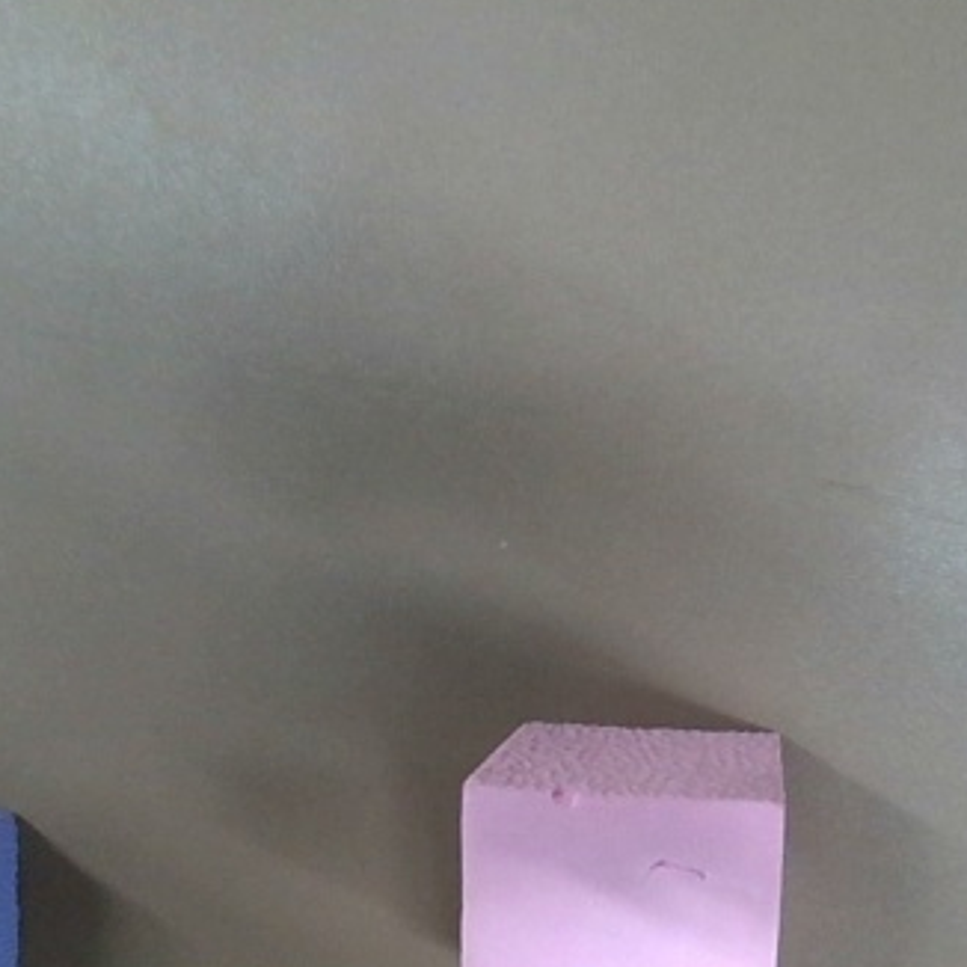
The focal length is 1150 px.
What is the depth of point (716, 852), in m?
0.212
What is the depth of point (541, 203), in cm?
25.7
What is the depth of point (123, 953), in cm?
29.8
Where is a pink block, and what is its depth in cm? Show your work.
Pixel: (624, 849)
Edges: (464, 914), (775, 929)
Size in pixels = √((775 − 464)² + (929 − 914)²) = 311 px
Actual size ≈ 5.9 cm
Depth = focal length × actual size ÷ size in pixels = 1150 × 5.9 ÷ 311 = 21.8 cm
